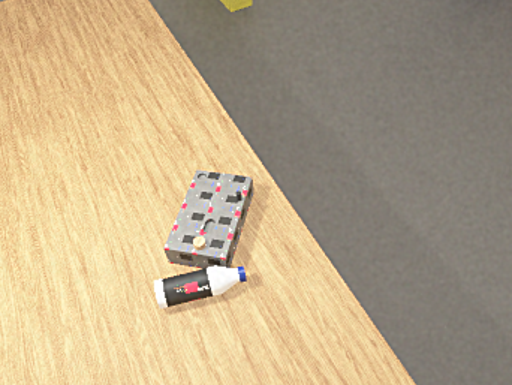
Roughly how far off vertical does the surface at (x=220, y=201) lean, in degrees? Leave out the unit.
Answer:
90
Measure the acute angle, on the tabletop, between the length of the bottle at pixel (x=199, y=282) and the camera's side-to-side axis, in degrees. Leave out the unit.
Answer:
14
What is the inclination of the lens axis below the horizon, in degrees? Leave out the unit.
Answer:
49
